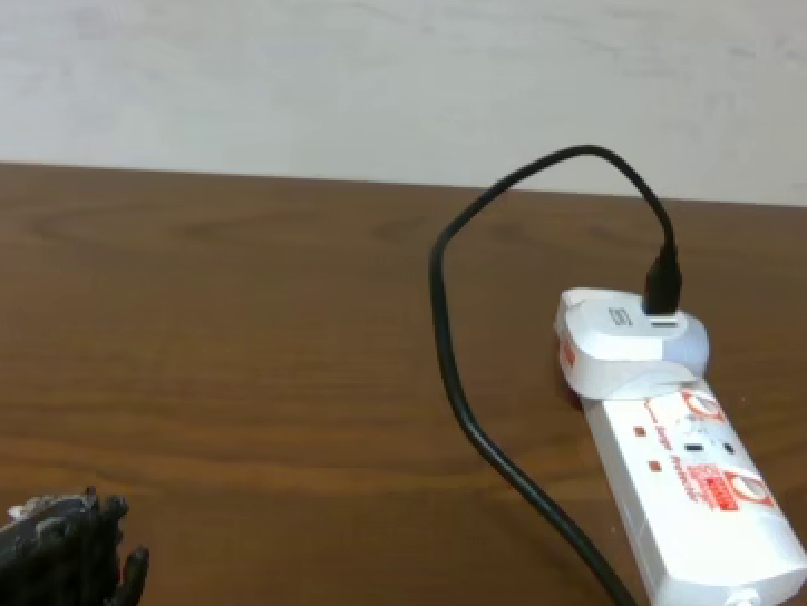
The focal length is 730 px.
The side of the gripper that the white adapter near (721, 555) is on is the right.
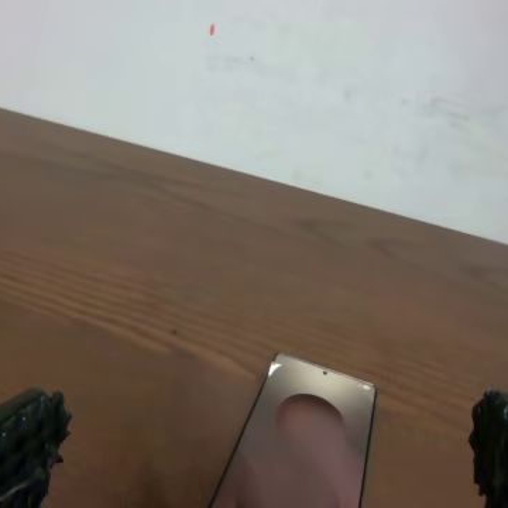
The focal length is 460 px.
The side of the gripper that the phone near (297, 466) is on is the right.
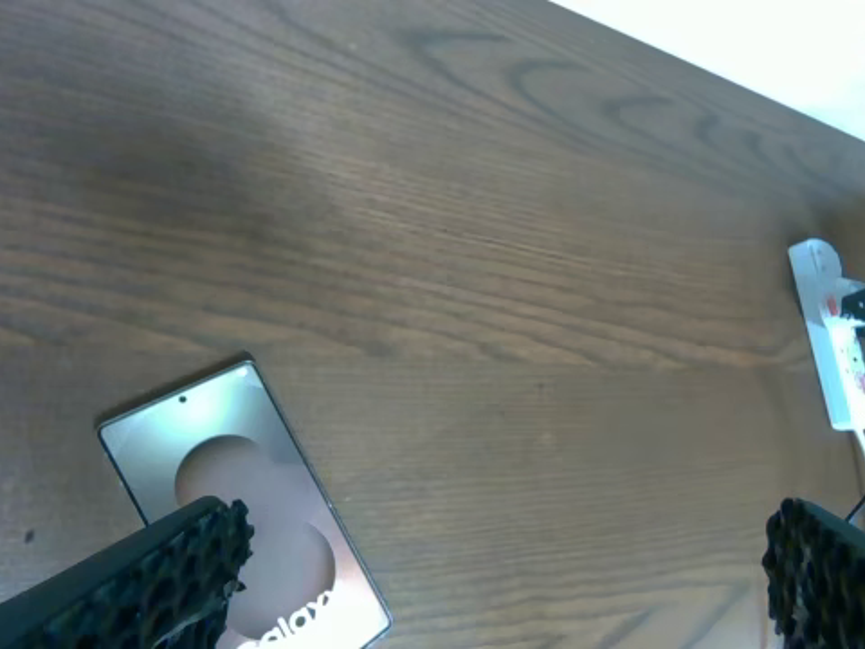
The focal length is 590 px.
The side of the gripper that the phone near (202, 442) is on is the left.
